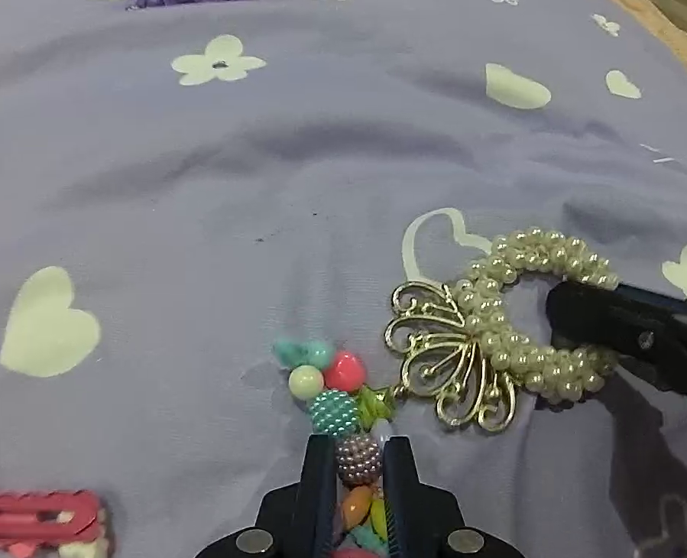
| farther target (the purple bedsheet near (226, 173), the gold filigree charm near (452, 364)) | purple bedsheet |
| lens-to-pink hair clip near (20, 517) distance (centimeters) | 9.5 |
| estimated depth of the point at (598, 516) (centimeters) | 12.1 |
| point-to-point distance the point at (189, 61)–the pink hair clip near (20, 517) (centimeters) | 20.1 |
